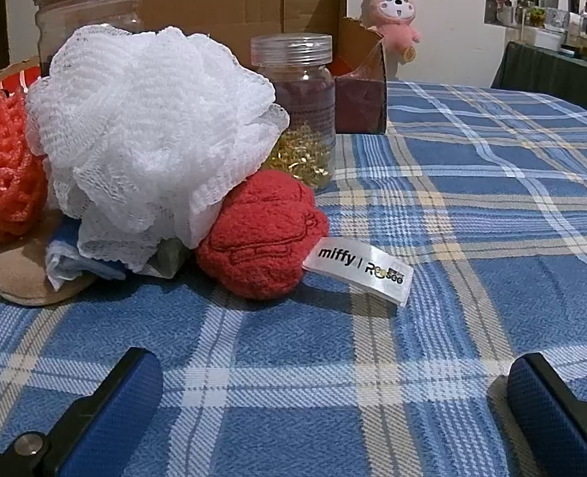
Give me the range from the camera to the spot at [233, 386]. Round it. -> The depth is 11 cm.
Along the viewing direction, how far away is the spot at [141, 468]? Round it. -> Estimated at 8 cm.
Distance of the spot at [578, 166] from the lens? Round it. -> The camera is 25 cm from the spot at [578, 166].
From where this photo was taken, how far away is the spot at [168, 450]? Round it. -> The spot at [168, 450] sits about 9 cm away.
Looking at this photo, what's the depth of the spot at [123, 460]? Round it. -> Somewhere near 8 cm.
